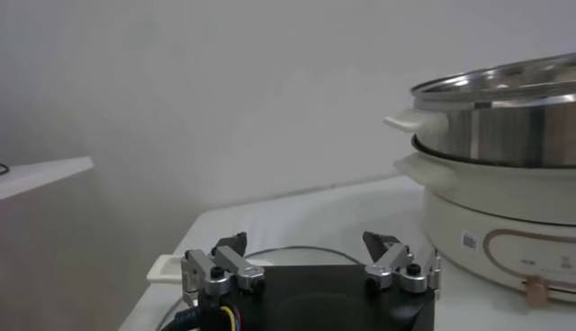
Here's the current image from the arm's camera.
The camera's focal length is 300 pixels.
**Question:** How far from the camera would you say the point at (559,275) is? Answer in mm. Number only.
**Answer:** 269

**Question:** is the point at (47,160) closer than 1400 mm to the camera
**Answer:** Yep

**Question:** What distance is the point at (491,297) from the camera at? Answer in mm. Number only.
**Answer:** 313

